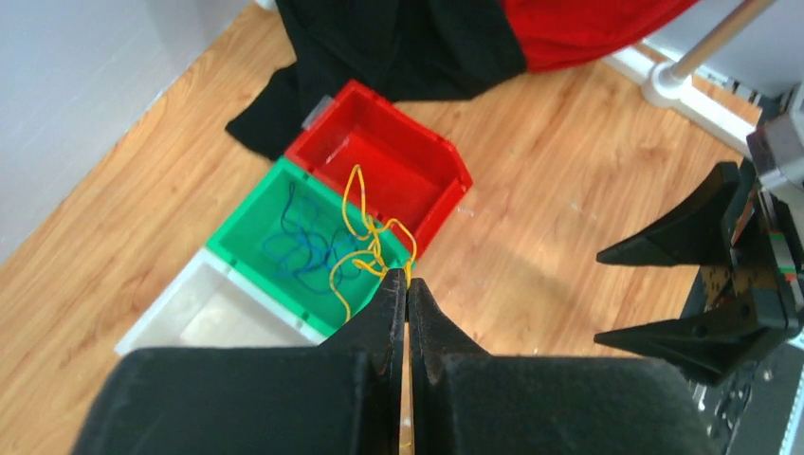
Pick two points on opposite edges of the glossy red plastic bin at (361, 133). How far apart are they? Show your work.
Actual span: about 18.1 cm
Opposite edges: (320, 114), (450, 211)
Span in the image = sqrt((450 - 320)^2 + (211 - 114)^2) = 162 px
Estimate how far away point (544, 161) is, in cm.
54.1
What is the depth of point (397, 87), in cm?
53.9
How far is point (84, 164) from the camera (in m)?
0.48
